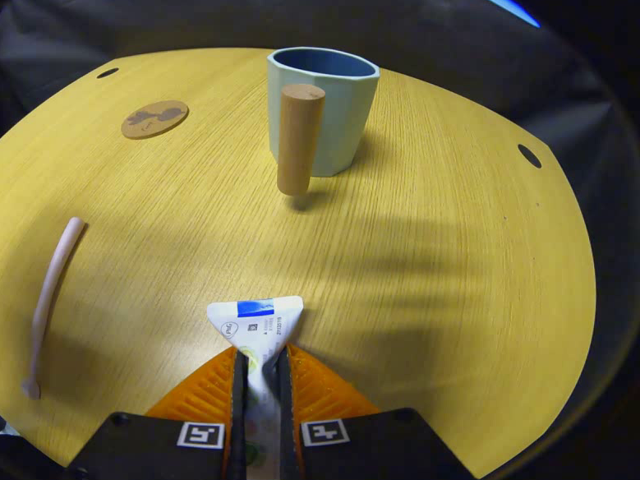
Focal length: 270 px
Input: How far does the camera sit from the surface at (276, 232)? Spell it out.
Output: Eighteen centimetres
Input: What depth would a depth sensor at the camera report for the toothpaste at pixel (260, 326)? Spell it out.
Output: Thirteen centimetres
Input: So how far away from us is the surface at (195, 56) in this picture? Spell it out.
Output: Thirty-five centimetres
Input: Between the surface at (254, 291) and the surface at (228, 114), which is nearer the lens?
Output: The surface at (254, 291)
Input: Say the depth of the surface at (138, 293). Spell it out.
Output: Fourteen centimetres
